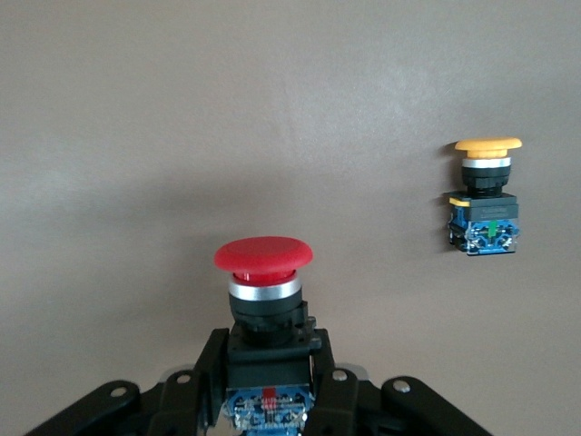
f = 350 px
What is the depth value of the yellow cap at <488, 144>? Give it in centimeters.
22.1 centimeters
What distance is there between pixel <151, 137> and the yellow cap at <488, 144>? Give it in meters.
0.223 meters
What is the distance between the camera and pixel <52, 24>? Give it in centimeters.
22.6 centimeters
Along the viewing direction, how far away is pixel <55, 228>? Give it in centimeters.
25.2 centimeters
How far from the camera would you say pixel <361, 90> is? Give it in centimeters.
23.9 centimeters
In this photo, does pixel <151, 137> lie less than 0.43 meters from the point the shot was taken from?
Yes
